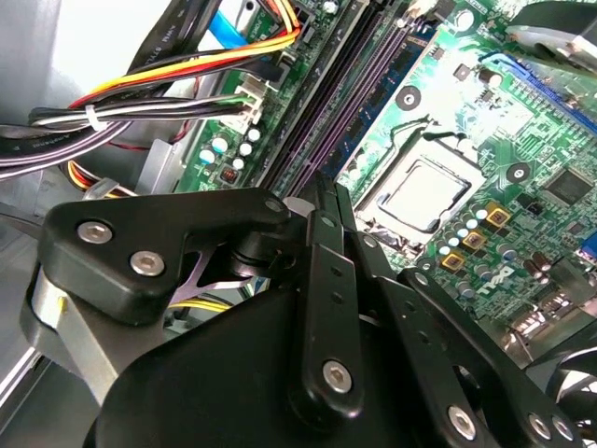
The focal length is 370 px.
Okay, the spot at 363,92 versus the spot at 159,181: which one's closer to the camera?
The spot at 363,92.

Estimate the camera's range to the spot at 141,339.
7 centimeters.

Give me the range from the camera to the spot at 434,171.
19 centimeters.

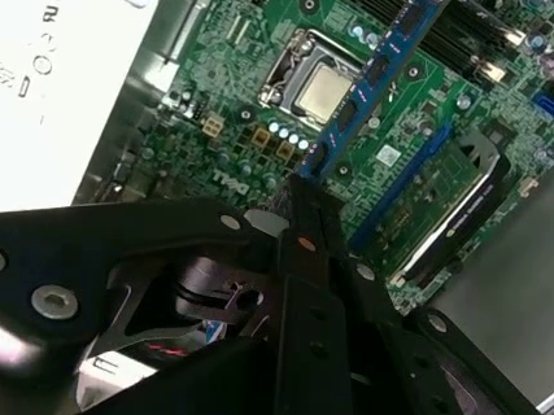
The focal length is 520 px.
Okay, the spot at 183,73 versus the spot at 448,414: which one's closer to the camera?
The spot at 448,414.

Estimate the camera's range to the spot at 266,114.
33 centimeters.

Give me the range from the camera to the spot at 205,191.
35 centimeters.

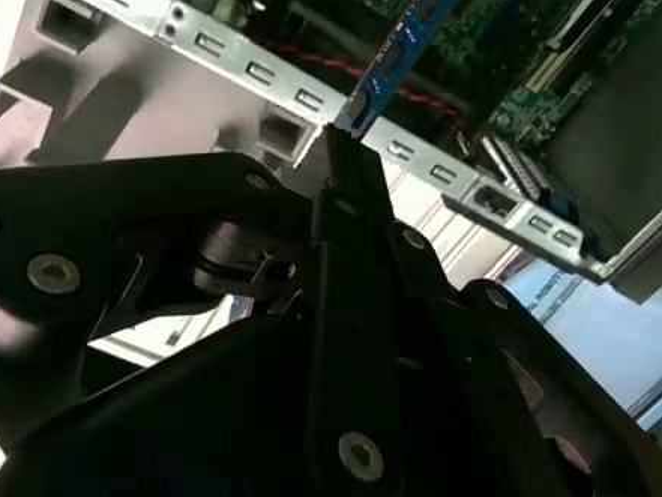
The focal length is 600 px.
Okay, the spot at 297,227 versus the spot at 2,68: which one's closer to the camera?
The spot at 297,227.

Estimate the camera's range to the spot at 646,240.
28 centimeters.

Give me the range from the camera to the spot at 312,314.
9 centimeters.

